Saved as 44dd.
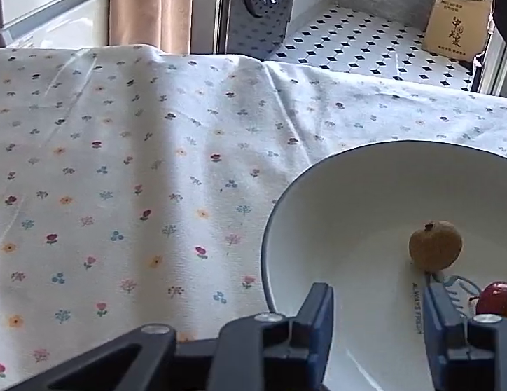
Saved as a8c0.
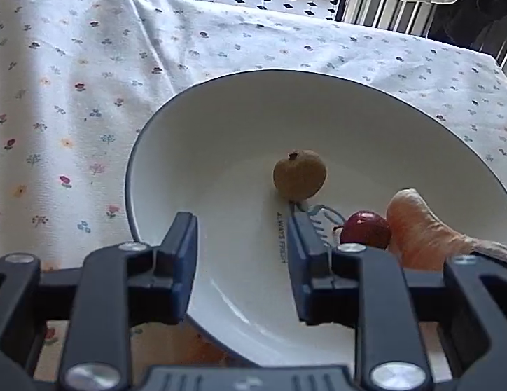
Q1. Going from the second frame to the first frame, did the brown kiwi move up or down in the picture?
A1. down

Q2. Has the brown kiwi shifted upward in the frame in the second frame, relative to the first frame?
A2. yes

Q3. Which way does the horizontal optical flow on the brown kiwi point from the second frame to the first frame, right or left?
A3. right

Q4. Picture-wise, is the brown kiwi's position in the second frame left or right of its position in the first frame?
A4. left

